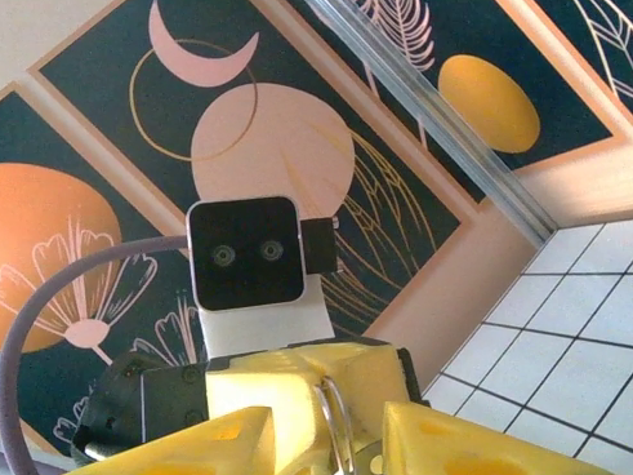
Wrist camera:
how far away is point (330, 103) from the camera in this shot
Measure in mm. Approximately 812 millimeters.
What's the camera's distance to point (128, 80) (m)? 0.747 meters.
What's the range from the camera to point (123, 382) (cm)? I'd say 24.4 centimeters.
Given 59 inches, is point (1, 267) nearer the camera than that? Yes.
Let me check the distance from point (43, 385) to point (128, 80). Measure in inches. approx 17.6 inches
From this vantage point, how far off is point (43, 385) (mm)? It's about 694 millimeters away.
